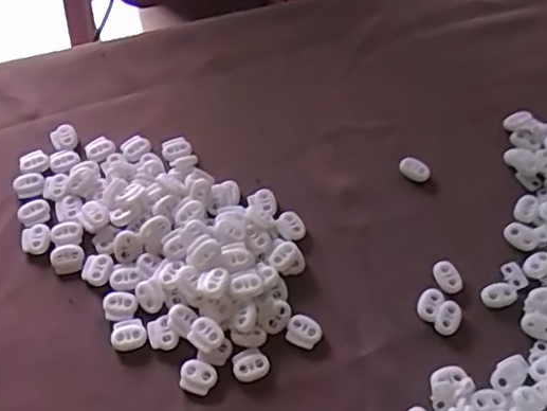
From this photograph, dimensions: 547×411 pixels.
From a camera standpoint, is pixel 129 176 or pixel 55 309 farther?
pixel 129 176

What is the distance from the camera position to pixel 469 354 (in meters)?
0.394

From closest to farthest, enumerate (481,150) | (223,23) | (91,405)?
(91,405)
(481,150)
(223,23)

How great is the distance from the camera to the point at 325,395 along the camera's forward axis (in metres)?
0.382

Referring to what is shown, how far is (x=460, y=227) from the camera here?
44.1cm

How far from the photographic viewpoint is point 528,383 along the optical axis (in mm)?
381

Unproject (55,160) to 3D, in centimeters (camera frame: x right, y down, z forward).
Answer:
(-16.1, -3.3, 45.2)

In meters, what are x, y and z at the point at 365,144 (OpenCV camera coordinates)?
(0.069, -0.046, 0.471)

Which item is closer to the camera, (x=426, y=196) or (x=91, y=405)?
(x=91, y=405)

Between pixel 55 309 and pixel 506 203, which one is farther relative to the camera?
pixel 506 203

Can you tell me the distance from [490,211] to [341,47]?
18.1 centimetres

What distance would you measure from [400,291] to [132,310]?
0.580 feet

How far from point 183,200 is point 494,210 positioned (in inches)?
8.62

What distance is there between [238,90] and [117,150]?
10.8cm

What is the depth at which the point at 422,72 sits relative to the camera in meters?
0.509

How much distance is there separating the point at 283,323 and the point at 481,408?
127 mm

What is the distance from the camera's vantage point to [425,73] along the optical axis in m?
0.509

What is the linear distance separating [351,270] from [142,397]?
161 mm

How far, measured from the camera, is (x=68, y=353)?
385 millimetres

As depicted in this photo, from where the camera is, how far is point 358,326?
0.404 metres

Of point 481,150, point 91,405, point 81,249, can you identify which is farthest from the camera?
point 481,150

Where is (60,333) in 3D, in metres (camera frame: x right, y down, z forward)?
(-0.136, 0.082, 0.391)

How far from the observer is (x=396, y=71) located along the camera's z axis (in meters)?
0.510
